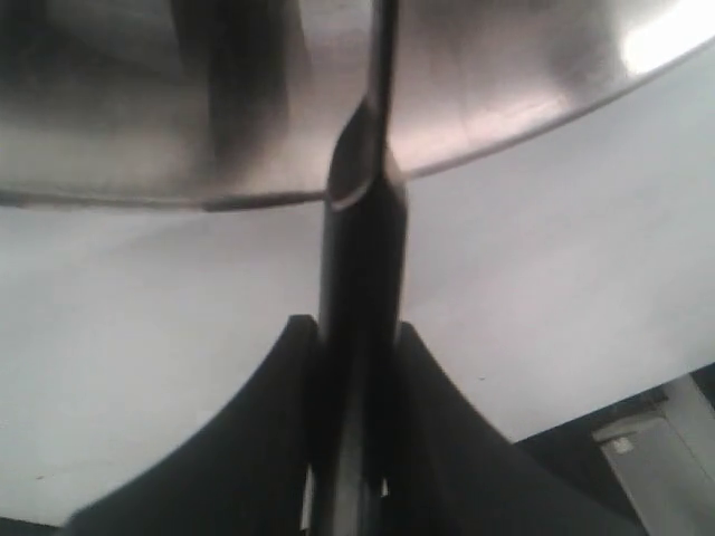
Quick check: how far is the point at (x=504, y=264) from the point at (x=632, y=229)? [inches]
Roughly 2.0in

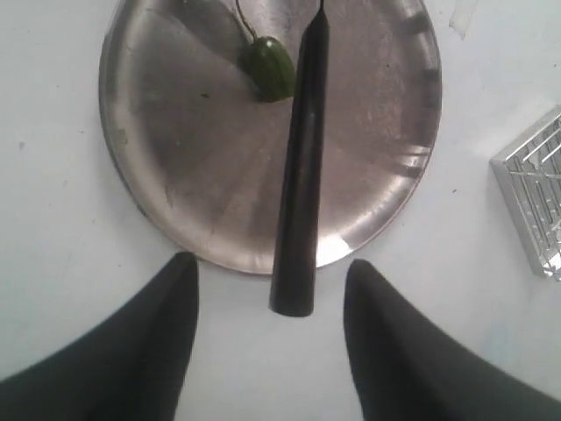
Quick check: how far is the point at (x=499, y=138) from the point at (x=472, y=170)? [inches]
Roughly 1.6in

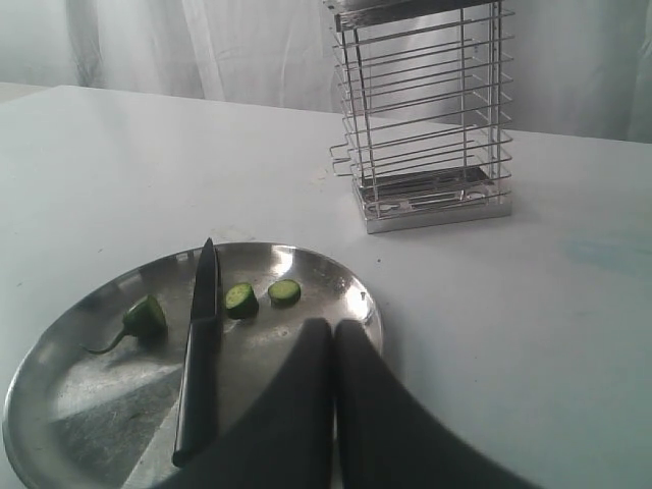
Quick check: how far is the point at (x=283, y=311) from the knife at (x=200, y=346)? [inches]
Roughly 3.3in

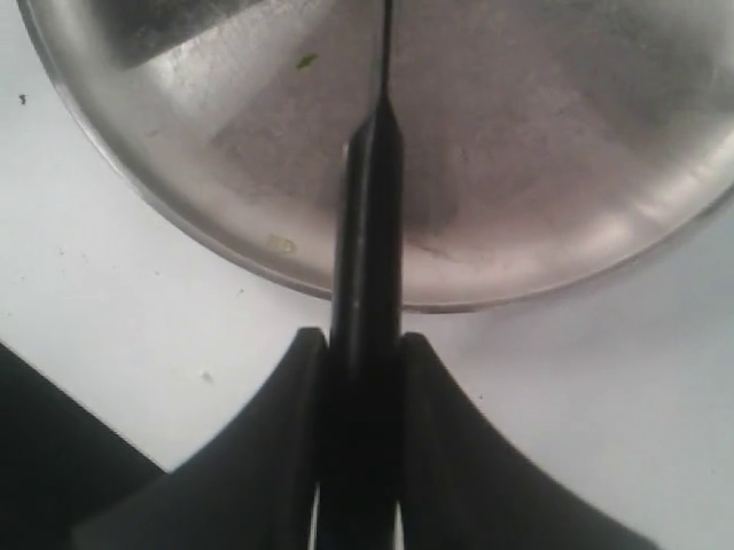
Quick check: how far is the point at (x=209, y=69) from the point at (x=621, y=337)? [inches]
Roughly 6.8in

